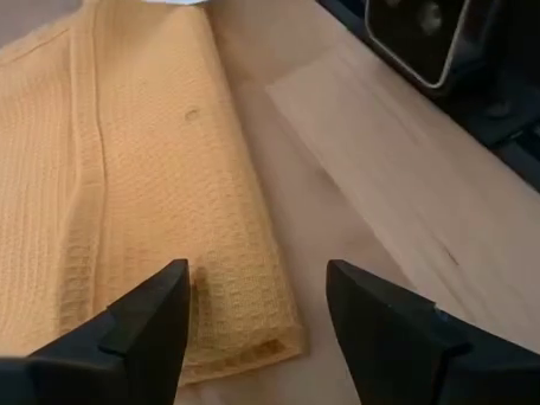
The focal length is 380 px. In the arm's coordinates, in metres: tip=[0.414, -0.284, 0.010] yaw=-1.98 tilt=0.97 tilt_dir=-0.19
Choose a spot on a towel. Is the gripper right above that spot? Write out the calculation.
Towel: pixel (52, 173)
Spot straight below the gripper: (265, 290)
Error right in the image ≈ -0.097 m
Error up in the image ≈ 0.071 m
Image right, in the arm's axes = (cos(yaw), sin(yaw)) = (cos(-1.98), sin(-1.98)) = (-0.398, -0.917)
Image up, in the arm's axes = (-sin(yaw), cos(yaw)) = (0.917, -0.398)
Move = error right × image right + error up × image up = -0.097 × (-0.398, -0.917) + 0.071 × (0.917, -0.398) = (0.104, 0.061) m
New position = tip + move = (0.414, -0.284) + (0.104, 0.061) = (0.518, -0.223) m
Distance to move = √(0.104² + 0.061²) = 0.121 m
Lined up (within 0.02 m)? 0.121 ≥ 0.02, so no
